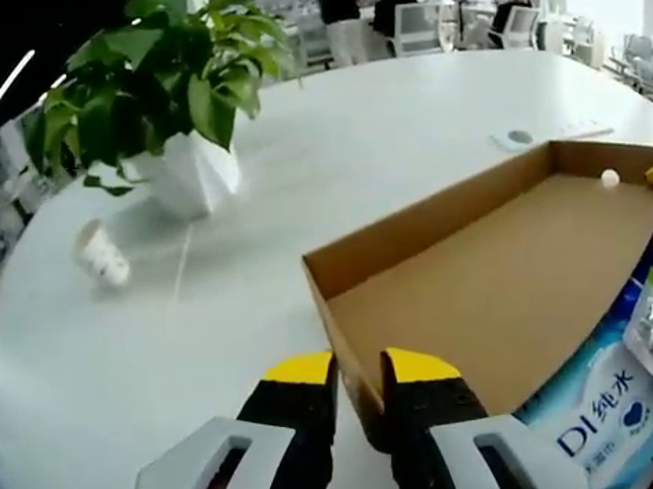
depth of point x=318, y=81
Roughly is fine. 0.7 metres.
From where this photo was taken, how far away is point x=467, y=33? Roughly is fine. 2.6 metres.
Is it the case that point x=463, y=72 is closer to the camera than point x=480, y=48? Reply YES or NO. YES.
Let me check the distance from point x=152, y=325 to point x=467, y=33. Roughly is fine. 4.0 metres.
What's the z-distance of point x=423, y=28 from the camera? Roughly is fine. 2.0 metres.
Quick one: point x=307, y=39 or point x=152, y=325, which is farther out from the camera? Point x=307, y=39.
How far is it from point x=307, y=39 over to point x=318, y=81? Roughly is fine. 2.3 metres.
